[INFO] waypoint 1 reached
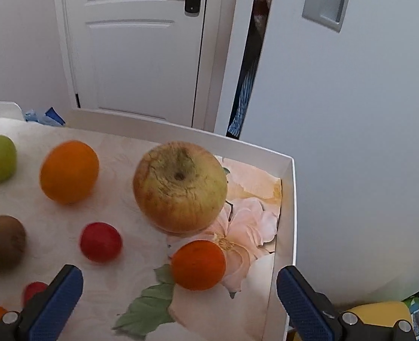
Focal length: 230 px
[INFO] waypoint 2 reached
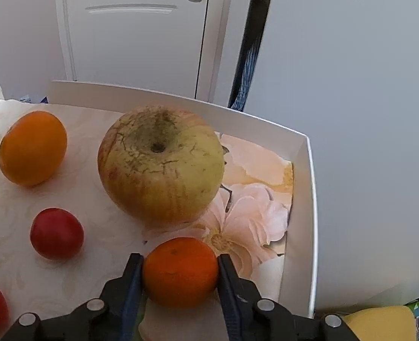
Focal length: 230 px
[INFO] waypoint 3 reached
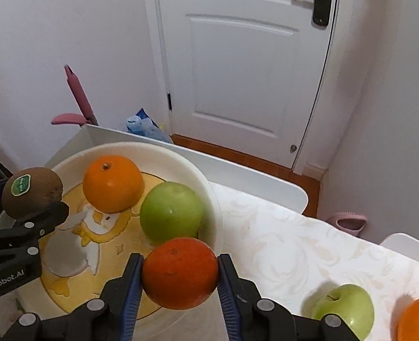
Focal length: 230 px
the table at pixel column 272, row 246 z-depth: 19.9cm
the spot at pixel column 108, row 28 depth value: 72.7cm
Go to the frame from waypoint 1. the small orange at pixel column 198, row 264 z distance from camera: 14.2cm
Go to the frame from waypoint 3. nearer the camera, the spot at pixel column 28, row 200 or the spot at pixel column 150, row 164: the spot at pixel column 28, row 200
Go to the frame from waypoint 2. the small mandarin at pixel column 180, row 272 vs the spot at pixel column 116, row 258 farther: the spot at pixel column 116, row 258
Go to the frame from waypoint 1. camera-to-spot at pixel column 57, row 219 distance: 17.5cm
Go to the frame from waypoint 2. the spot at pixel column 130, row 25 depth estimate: 90.6cm
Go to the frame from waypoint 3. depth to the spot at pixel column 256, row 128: 120.8cm
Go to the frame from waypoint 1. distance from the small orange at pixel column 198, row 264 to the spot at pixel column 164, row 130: 14.8cm
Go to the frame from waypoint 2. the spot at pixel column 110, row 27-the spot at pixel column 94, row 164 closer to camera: the spot at pixel column 94, row 164
